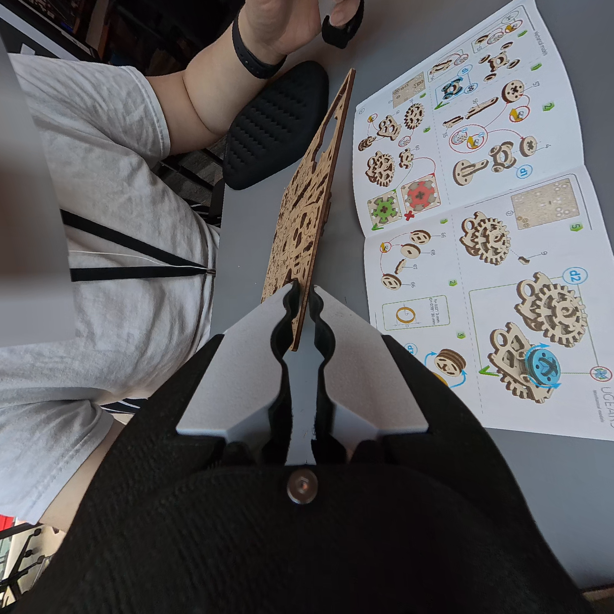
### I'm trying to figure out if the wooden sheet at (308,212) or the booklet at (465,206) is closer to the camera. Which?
The wooden sheet is the nearer one.

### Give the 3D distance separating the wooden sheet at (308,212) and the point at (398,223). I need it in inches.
~4 inches

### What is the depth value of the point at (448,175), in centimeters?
19 centimeters, roughly.

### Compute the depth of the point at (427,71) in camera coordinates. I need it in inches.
Roughly 9 inches.

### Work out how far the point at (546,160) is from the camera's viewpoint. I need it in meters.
Somewhere near 0.16 meters.

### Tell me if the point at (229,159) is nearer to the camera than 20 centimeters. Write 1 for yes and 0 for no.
0

